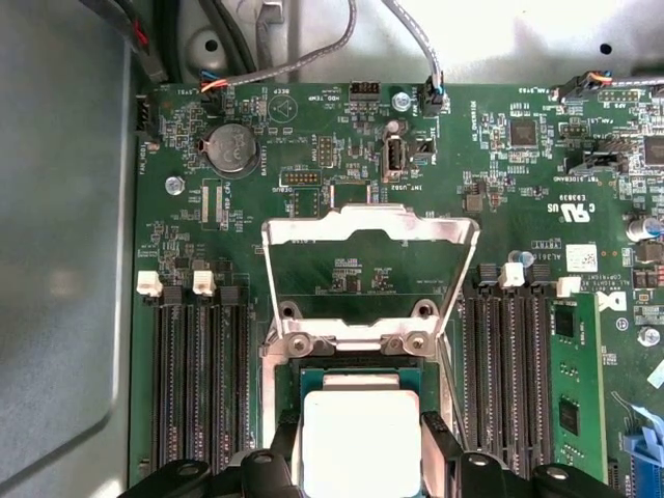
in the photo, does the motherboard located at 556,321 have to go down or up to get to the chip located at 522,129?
up
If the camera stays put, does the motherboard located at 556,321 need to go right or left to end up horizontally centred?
left
